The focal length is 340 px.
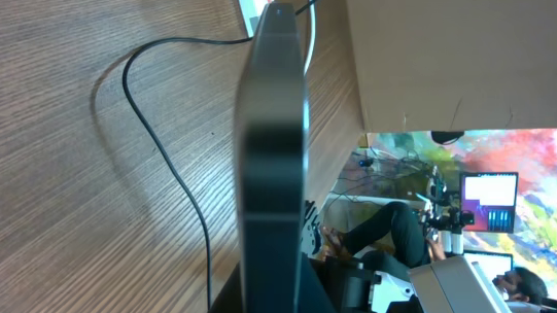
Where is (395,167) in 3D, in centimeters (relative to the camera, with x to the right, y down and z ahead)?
(87.3, 8.0, 249.6)

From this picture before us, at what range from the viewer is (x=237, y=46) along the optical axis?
449mm

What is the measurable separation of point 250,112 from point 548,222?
2904 mm

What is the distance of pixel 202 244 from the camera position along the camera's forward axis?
0.411 m

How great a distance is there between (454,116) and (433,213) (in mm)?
1355

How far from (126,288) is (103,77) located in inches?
7.92

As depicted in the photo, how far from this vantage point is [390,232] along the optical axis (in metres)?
1.770

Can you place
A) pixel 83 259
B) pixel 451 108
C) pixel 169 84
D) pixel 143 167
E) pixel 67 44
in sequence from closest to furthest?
1. pixel 67 44
2. pixel 83 259
3. pixel 143 167
4. pixel 169 84
5. pixel 451 108

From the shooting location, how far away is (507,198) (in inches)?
86.57

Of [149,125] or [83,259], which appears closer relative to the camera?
[83,259]

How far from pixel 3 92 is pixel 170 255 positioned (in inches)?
8.68

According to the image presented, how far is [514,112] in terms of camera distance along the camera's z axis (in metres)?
0.731

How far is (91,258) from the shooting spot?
0.291 m

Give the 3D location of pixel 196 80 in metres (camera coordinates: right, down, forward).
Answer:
(-0.096, -0.088, 0.387)

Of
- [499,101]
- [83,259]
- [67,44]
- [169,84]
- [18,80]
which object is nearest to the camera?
[18,80]

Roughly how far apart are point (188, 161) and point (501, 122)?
71.7 cm

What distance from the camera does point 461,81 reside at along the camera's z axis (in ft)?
2.453

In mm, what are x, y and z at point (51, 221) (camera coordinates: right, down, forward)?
(-181, 52, 263)

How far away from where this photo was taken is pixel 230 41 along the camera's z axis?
433mm

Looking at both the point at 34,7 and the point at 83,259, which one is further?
the point at 83,259

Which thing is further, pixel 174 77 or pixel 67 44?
pixel 174 77

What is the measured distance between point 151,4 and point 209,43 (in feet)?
0.283

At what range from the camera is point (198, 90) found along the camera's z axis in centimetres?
39.1
